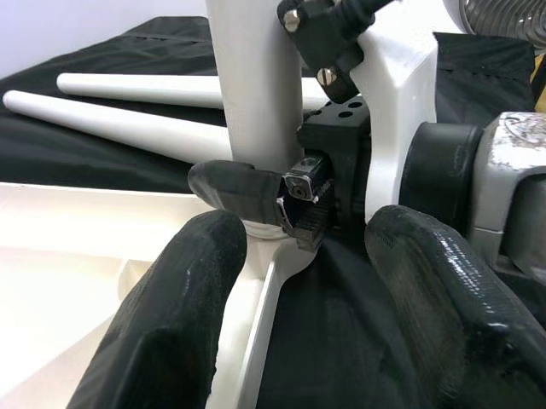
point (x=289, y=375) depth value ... 14 cm
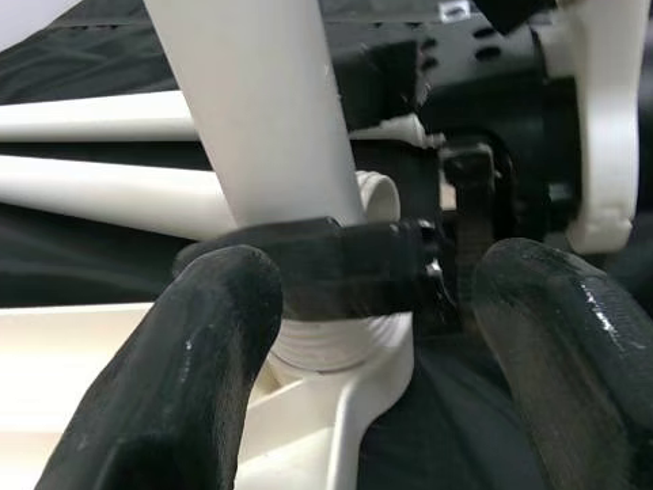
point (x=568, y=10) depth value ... 10 cm
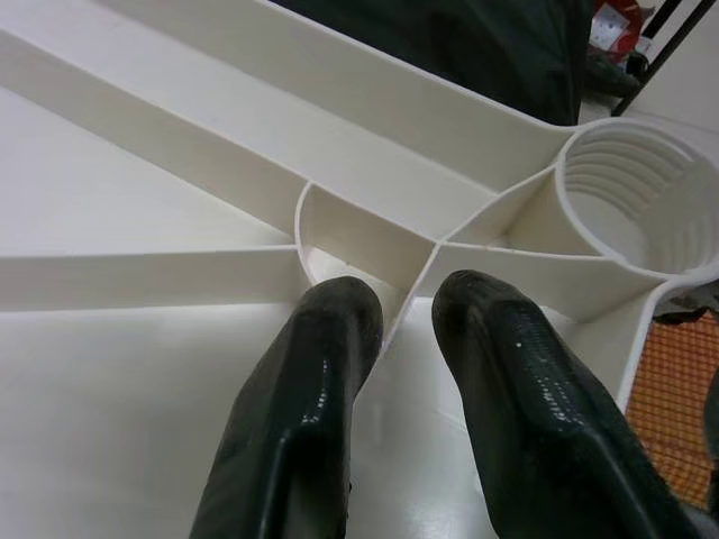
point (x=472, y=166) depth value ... 16 cm
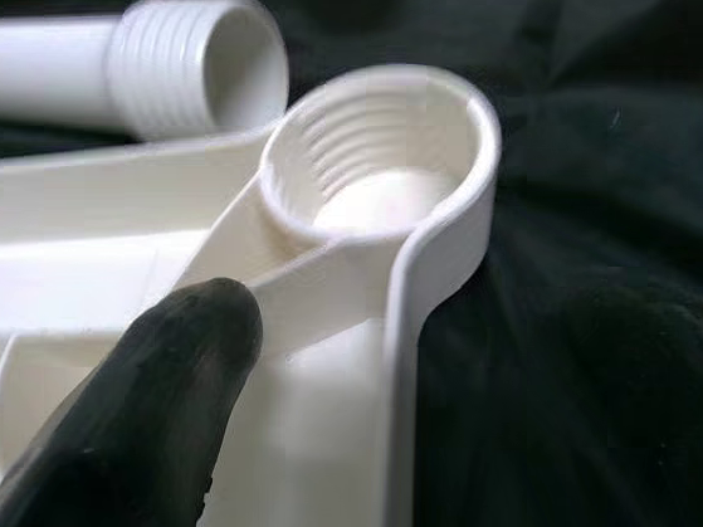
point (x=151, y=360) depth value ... 7 cm
